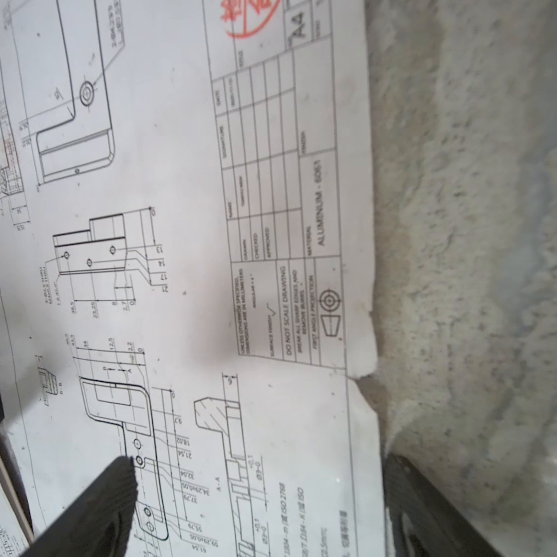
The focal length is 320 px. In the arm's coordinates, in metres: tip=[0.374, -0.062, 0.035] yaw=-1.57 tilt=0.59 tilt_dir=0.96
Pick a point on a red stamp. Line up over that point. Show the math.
Red stamp: at (250, 3)
Spot straight below the gripper: (286, 432)
Error right in the picture ~ -0.011 m
Error up in the picture ~ 0.129 m
Picture right, in the arm's axes = (cos(yaw), sin(yaw)) = (cos(-1.57), sin(-1.57)) = (0.001, -1.000)
Picture up, in the arm's axes = (-sin(yaw), cos(yaw)) = (1.000, 0.001)
Move = error right * picture right + error up * picture up = -0.011 * (0.001, -1.000) + 0.129 * (1.000, 0.001) = (0.129, 0.011) m
New position = tip + move = (0.374, -0.062) + (0.129, 0.011) = (0.503, -0.051) m
Length of the move = sqrt(0.129**2 + 0.011**2) = 0.129 m
Lined up to begin with (within 0.02 m)? 0.129 >= 0.02, so no
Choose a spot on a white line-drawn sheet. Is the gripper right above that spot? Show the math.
White line-drawn sheet: at (161, 119)
Spot straight below the gripper: (286, 432)
Error right in the picture ~ -0.048 m
Error up in the picture ~ 0.104 m
Picture right, in the arm's axes = (cos(yaw), sin(yaw)) = (cos(-1.57), sin(-1.57)) = (0.001, -1.000)
Picture up, in the arm's axes = (-sin(yaw), cos(yaw)) = (1.000, 0.001)
Move = error right * picture right + error up * picture up = -0.048 * (0.001, -1.000) + 0.104 * (1.000, 0.001) = (0.104, 0.048) m
New position = tip + move = (0.374, -0.062) + (0.104, 0.048) = (0.478, -0.014) m
Length of the move = sqrt(0.104**2 + 0.048**2) = 0.115 m
Lined up (within 0.02 m)? 0.115 >= 0.02, so no
